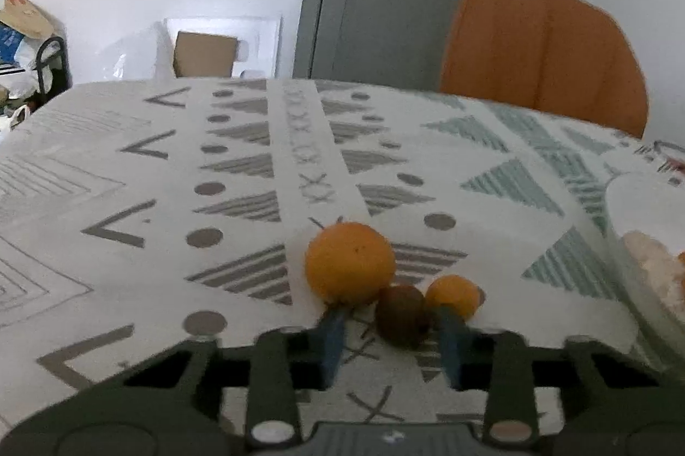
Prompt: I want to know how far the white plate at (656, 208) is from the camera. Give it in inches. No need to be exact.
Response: 11

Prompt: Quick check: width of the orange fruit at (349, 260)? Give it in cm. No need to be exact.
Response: 4

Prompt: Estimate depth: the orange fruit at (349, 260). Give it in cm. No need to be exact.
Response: 16

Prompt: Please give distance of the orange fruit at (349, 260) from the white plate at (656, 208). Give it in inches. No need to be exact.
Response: 10

